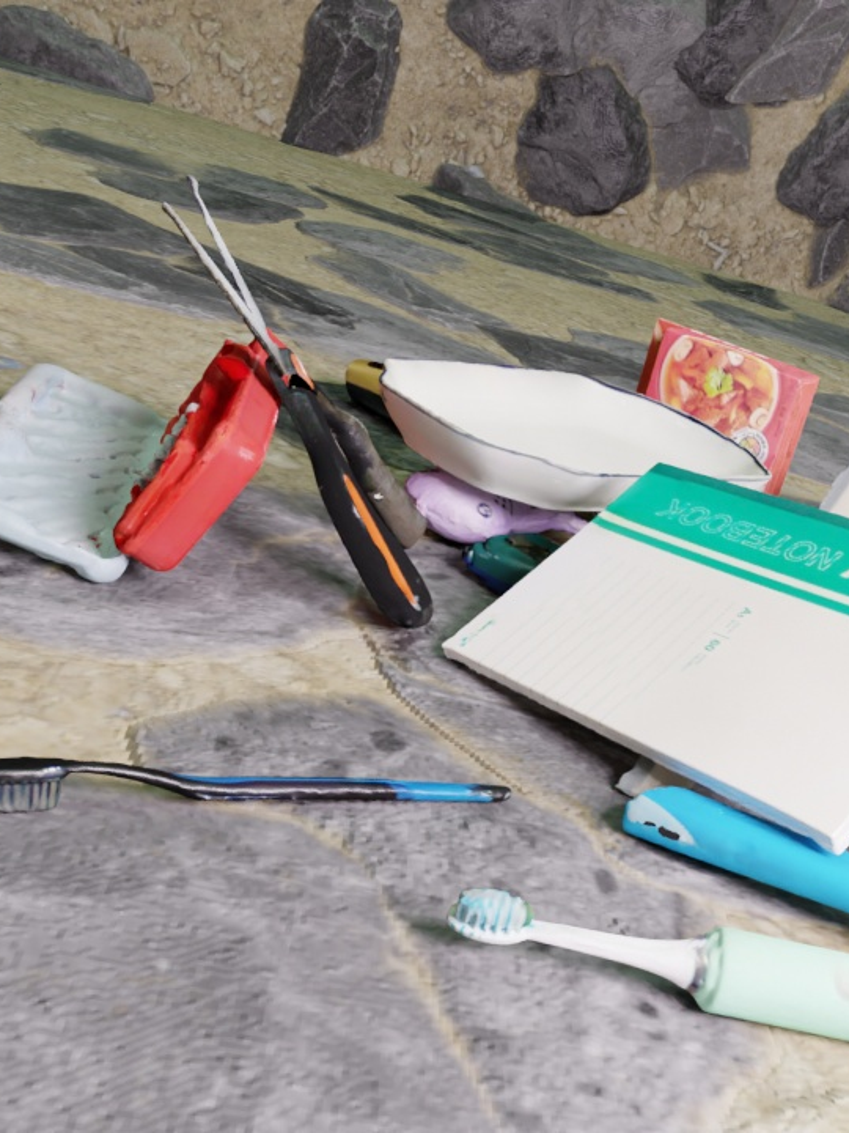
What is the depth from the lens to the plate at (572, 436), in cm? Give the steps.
Edges: (396, 429), (766, 469)
Real span parallel to the image plane ≈ 21.2 cm
Span in pixels = √((766 - 396)² + (469 - 429)²) = 372 px
Focal length ≈ 1440 px
Depth = focal length × real span / span in pixels = 1440 × 21.2 / 372 = 82.1 cm
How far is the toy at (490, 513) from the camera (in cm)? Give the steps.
Edges: (405, 479), (574, 532)
Real span parallel to the image plane ≈ 9.7 cm
Span in pixels = √((574 - 405)² + (532 - 479)²) = 177 px
Depth = focal length × real span / span in pixels = 1440 × 9.7 / 177 = 78.9 cm
